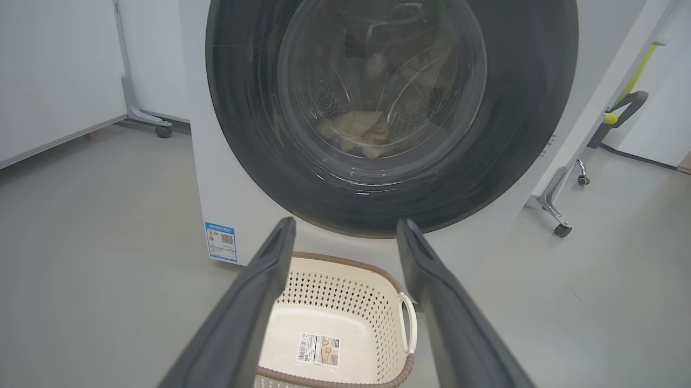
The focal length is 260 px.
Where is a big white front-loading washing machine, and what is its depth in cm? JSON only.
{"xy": [356, 154], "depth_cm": 47.7}
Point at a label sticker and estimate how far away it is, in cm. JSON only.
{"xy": [219, 233], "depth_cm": 56.9}
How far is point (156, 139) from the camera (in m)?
1.120
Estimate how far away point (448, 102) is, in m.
0.393
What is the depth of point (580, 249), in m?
0.983
